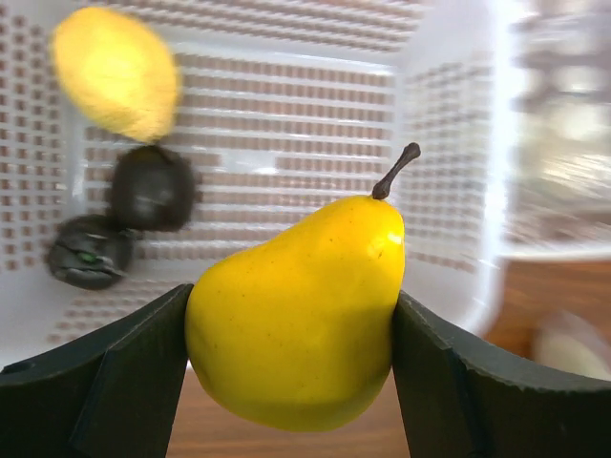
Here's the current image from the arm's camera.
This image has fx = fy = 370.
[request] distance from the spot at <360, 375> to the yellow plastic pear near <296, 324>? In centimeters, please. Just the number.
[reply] 3
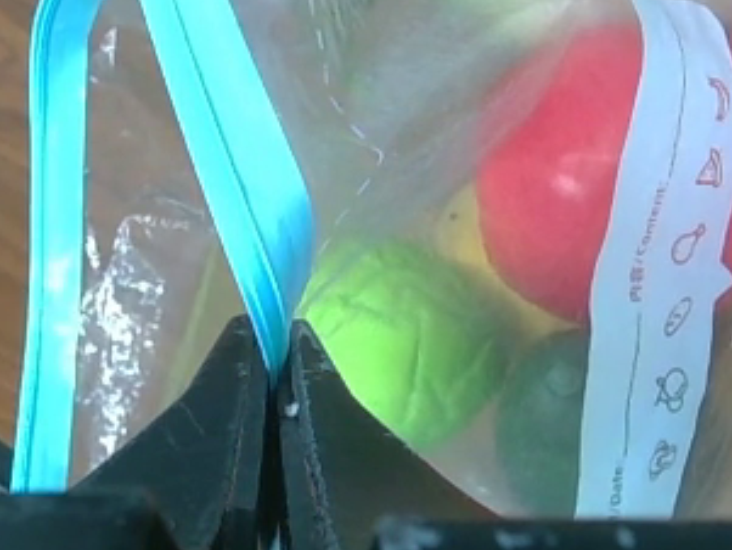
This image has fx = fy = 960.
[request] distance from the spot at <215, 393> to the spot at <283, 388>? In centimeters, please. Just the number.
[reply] 1
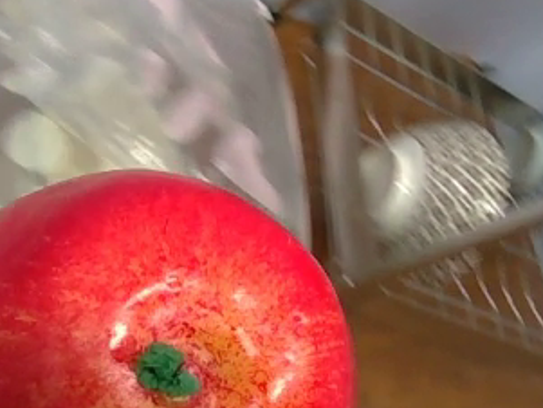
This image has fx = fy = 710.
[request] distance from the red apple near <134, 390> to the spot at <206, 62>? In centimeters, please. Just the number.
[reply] 26
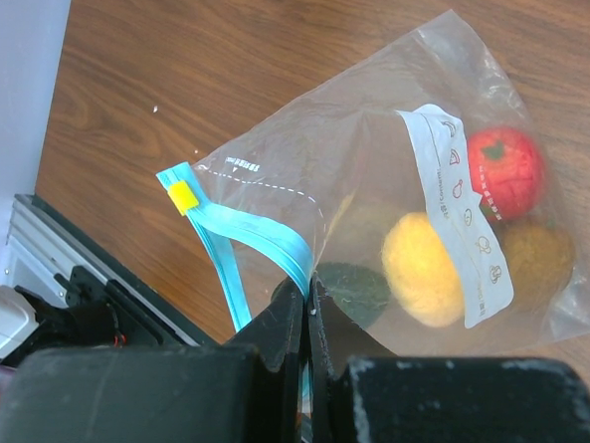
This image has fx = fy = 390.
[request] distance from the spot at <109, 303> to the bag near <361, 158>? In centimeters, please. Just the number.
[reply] 41
